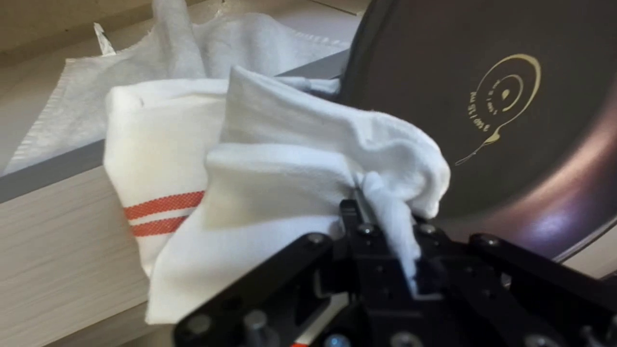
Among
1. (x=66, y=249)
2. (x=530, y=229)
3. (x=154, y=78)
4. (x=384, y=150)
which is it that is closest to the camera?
(x=384, y=150)

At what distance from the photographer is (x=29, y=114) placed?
0.456 m

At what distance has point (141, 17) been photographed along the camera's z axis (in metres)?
0.942

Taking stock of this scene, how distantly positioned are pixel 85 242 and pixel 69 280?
0.033 meters

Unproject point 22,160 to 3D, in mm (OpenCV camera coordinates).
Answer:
(-250, -12, 311)

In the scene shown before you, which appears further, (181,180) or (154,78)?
(154,78)

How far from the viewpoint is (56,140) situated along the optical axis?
0.336 m

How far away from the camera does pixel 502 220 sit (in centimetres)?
32.4

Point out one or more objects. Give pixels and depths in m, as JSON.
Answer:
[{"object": "towel", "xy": [260, 187], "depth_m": 0.167}]

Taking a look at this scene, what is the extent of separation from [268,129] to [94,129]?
236mm

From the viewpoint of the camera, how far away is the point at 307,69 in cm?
24.0

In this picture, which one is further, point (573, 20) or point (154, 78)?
point (154, 78)

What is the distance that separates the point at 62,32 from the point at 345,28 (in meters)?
0.821

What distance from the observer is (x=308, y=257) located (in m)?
0.112

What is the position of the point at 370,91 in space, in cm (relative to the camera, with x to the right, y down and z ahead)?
(3.8, -5.1, 21.5)

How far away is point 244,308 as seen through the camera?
0.298 feet

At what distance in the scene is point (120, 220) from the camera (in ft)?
0.726

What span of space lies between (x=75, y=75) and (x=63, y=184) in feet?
1.245
